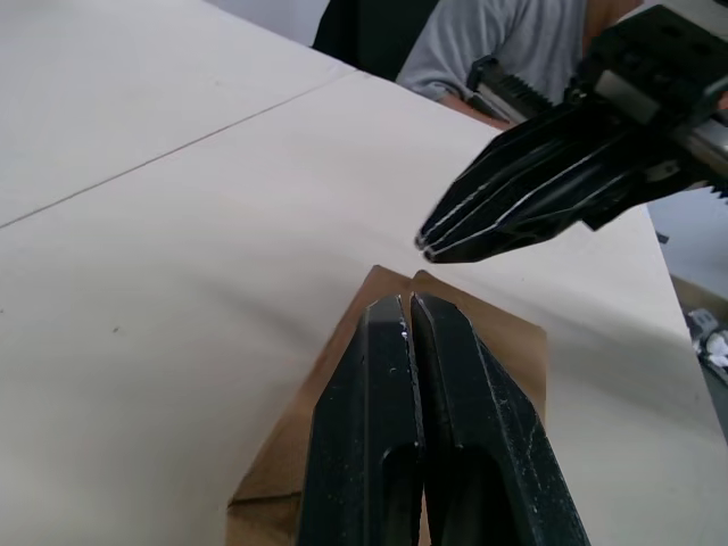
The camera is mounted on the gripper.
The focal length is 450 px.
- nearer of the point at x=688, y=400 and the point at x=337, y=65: point at x=688, y=400
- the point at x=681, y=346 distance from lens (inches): 11.4
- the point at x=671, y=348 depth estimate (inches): 11.2
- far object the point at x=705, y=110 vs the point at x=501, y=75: point at x=501, y=75
